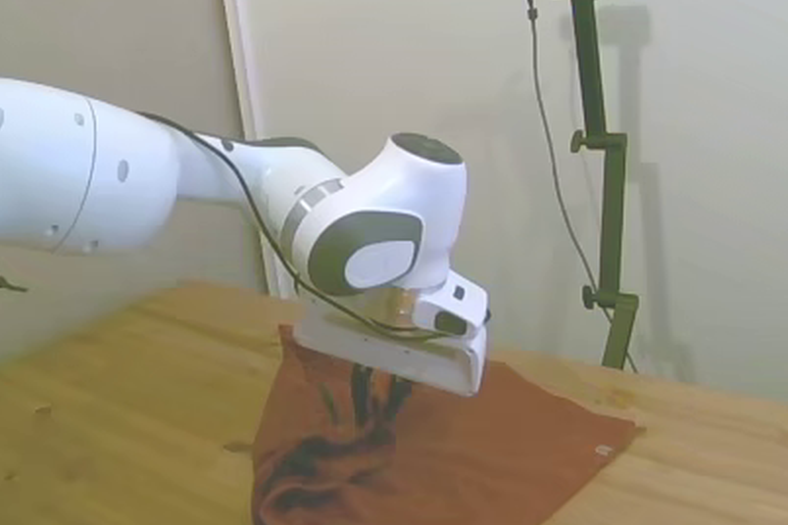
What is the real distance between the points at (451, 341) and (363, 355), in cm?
10.0
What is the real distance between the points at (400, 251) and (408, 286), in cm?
7.0
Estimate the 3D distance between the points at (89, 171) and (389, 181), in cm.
26.9
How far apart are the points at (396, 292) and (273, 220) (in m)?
0.136
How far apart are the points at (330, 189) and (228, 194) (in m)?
0.099
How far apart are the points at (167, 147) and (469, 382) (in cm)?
40.6
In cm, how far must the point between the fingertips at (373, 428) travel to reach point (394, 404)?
5.6
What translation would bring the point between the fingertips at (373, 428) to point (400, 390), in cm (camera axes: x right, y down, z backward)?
2.4, -5.3, 4.8
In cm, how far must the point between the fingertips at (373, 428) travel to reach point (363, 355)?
11.0
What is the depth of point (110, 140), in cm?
49.8
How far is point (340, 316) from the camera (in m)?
0.790
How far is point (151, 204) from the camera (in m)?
0.519
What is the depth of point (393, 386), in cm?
80.8
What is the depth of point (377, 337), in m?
0.782
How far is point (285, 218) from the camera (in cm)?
67.1
